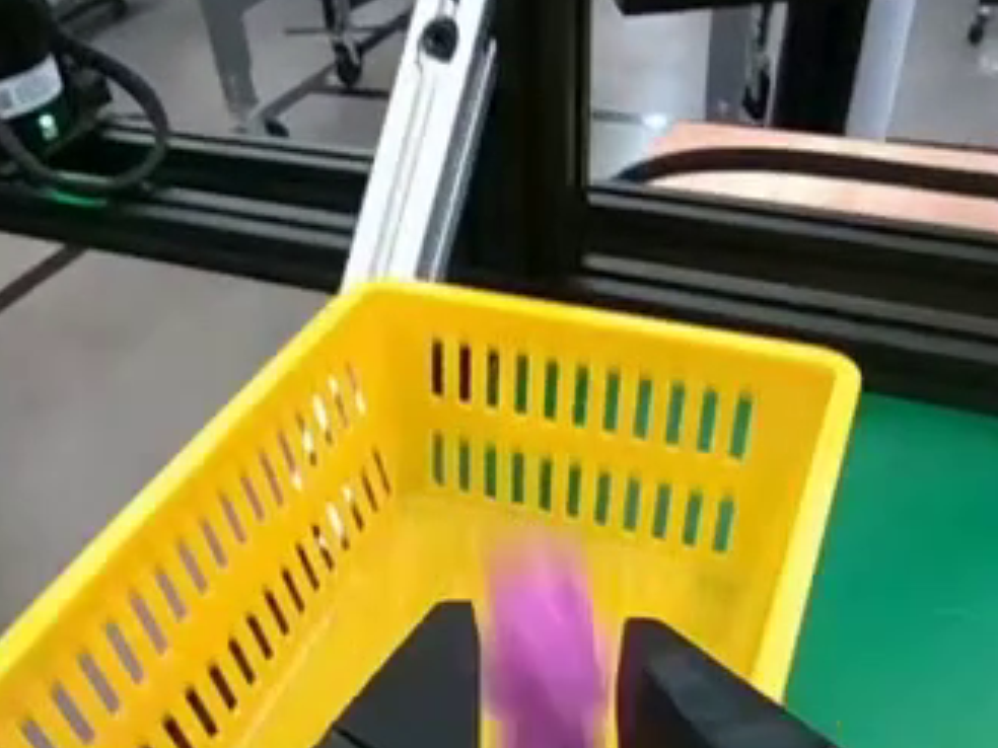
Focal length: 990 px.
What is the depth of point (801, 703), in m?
0.199
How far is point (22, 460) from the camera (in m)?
1.446
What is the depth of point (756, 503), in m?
0.201
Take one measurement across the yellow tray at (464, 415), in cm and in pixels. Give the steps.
Real size: about 14.1 cm
Edges: (7, 634), (851, 420)
Size in pixels = sqrt((851 - 7)^2 + (634 - 420)^2) = 871 px
